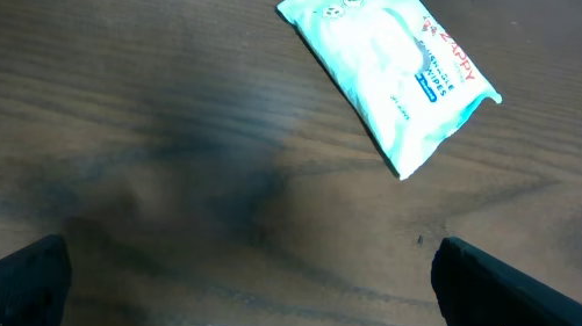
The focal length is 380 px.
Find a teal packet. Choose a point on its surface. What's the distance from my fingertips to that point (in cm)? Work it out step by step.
Where the fingertips would meet: at (245, 258), depth ~ 9.5 cm
Teal packet: at (415, 87), depth ~ 20.3 cm
Forward = object depth - fingertip depth = 20.3 - 9.5 = 10.8 cm
Right of the fingertips ~ 9.1 cm
Down from the fingertips ~ -5.4 cm
Distance = sqrt(forward**2 + right**2 + down**2) = sqrt(10.8**2 + 9.1**2 + (-5.4)**2) = 15.1 cm
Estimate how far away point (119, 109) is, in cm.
19.5
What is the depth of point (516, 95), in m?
0.265
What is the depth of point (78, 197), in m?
0.175
